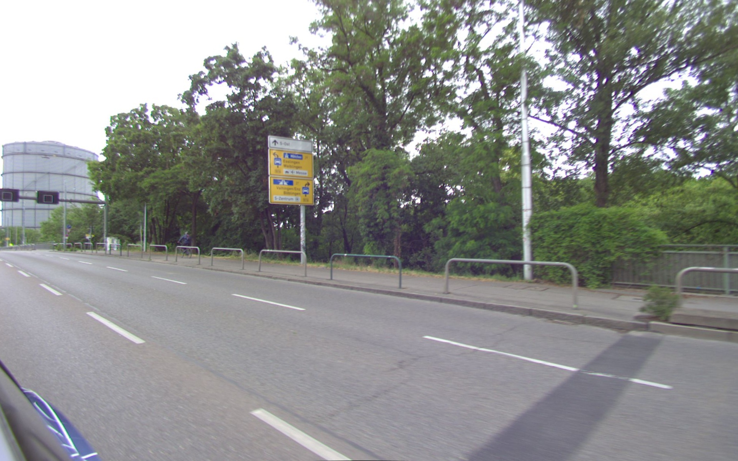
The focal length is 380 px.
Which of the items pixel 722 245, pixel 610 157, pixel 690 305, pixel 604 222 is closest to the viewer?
pixel 690 305

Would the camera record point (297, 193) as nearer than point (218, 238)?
Yes

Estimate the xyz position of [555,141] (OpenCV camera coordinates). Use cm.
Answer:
(821, -364, 1637)

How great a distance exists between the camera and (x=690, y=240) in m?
9.66

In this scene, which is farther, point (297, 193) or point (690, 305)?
point (297, 193)

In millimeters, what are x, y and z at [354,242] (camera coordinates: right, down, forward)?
(-1072, 1599, 47244)

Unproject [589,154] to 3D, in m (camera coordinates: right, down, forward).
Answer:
(9.34, -3.01, 15.82)

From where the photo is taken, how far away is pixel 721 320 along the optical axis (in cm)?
596

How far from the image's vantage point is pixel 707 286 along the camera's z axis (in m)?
9.49

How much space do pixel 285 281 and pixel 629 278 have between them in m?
10.5

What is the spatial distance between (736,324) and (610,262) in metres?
5.18

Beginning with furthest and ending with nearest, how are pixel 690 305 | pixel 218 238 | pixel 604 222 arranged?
pixel 218 238, pixel 604 222, pixel 690 305

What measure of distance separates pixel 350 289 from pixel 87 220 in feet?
233

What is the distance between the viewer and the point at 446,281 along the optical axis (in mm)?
11857

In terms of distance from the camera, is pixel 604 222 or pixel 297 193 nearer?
pixel 604 222

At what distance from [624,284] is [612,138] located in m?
8.60

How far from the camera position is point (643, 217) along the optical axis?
10393 millimetres

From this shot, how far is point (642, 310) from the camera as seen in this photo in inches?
284

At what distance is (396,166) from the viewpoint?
51.8 ft

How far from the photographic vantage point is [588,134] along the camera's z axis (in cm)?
1390

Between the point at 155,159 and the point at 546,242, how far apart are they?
2836 cm

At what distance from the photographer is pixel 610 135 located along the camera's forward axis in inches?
616

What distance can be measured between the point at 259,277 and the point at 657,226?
1267 centimetres
